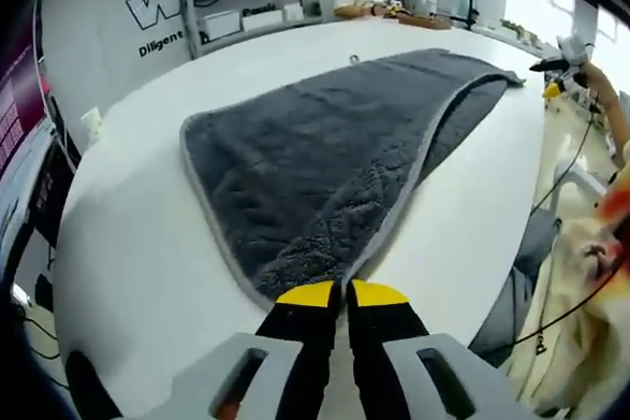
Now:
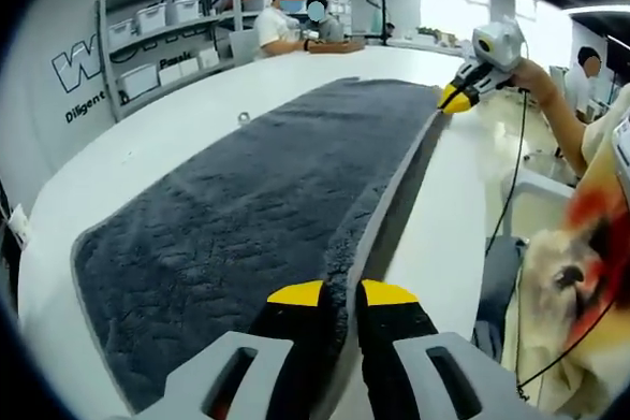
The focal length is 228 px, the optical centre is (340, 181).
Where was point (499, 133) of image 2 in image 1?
[564, 145]
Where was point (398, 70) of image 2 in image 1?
[483, 53]
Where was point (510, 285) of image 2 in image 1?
[547, 248]
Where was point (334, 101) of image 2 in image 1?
[432, 63]
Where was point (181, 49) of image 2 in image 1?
[266, 1]
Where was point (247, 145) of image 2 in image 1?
[363, 76]
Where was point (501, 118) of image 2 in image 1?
[569, 130]
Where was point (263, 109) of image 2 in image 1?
[368, 57]
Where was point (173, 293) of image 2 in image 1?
[308, 151]
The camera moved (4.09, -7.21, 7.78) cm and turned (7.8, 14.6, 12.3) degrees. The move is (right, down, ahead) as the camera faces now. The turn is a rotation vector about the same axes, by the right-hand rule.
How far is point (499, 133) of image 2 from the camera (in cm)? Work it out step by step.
Same point in image 1: (564, 145)
Lens distortion: too large to triangulate
Estimated depth ≈ 215.7 cm
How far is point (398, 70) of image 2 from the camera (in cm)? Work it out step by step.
Same point in image 1: (483, 53)
Lens distortion: too large to triangulate
Estimated depth ≈ 73.5 cm
